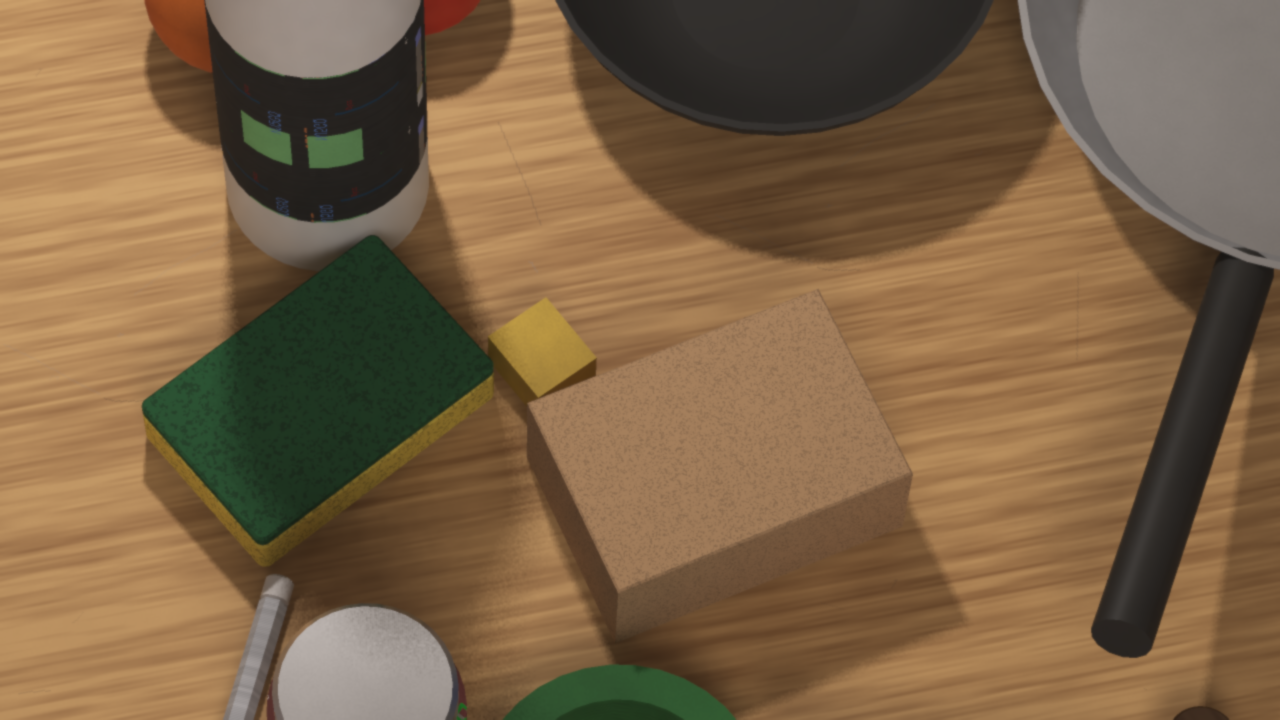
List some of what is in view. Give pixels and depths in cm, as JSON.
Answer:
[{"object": "block", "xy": [540, 353], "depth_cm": 170.8}]

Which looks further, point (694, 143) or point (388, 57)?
point (694, 143)

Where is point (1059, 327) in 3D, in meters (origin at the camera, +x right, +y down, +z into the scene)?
(0.156, -0.012, 1.740)

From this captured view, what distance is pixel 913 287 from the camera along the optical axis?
1.746m

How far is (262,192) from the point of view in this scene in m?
1.697

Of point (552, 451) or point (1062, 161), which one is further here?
point (1062, 161)

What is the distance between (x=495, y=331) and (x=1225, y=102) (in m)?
0.296

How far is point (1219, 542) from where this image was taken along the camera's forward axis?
1705 millimetres

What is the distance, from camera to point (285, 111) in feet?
5.349

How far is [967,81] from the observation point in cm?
178.3

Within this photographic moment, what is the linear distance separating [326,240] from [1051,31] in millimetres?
285

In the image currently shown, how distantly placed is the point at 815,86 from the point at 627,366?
0.530ft

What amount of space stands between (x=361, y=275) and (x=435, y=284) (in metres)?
0.039

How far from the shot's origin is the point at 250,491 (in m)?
1.674

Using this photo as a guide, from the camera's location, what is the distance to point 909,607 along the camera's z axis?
1.691 metres

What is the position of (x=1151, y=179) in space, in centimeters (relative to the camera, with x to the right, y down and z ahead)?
(19.2, -6.8, 176.3)

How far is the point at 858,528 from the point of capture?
66.36 inches

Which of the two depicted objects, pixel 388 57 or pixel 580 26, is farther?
pixel 580 26
